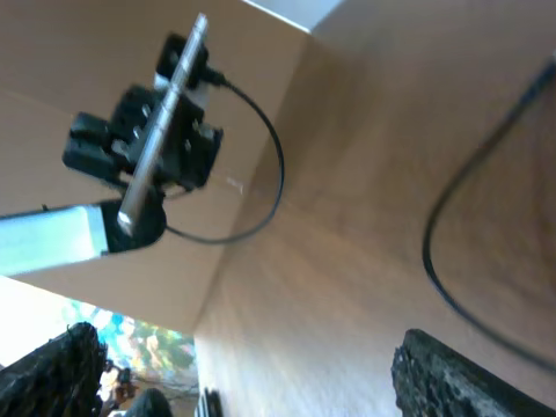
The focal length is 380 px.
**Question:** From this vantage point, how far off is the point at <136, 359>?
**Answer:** I'd say 2645mm.

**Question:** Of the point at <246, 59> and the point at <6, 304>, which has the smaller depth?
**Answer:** The point at <246, 59> is nearer the lens.

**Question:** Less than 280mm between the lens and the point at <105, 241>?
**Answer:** Nope.

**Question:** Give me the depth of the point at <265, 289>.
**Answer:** Somewhere near 570mm.

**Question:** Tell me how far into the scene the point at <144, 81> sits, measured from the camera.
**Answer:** 877mm.

